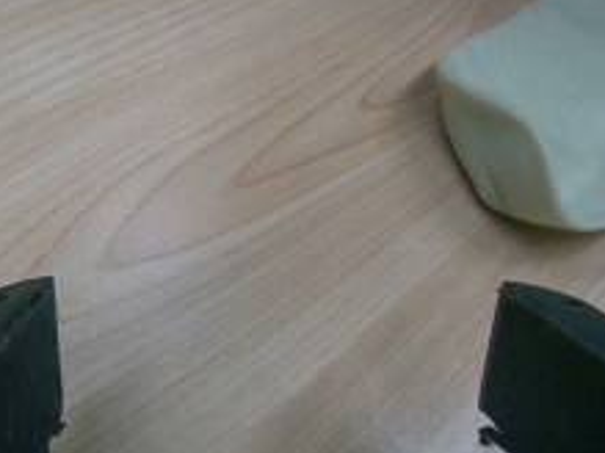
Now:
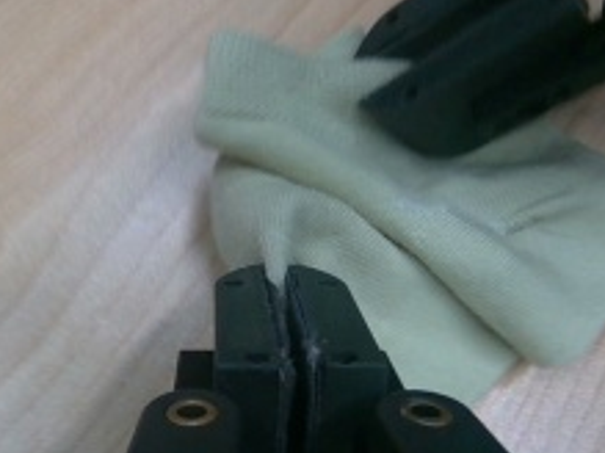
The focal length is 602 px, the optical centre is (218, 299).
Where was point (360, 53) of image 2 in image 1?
out of view
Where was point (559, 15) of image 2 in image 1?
moved
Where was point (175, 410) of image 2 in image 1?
on the gripper
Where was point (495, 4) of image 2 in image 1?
out of view
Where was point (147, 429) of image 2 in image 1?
on the gripper
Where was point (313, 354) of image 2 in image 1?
on the gripper
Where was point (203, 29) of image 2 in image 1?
out of view
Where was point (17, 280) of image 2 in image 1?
out of view
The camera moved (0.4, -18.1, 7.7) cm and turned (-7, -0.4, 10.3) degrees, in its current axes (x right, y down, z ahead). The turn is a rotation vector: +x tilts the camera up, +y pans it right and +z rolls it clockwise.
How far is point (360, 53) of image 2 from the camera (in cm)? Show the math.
Same point in image 1: out of view, so can't triangulate
Depth by eye ~ 11.6 cm
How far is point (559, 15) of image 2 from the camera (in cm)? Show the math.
Same point in image 1: it moved, so can't triangulate
Depth by eye ~ 9.6 cm
